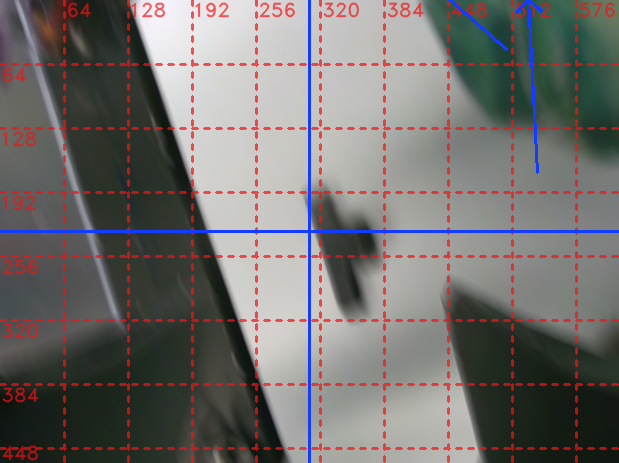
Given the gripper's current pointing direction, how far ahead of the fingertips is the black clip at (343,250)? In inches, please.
4.6

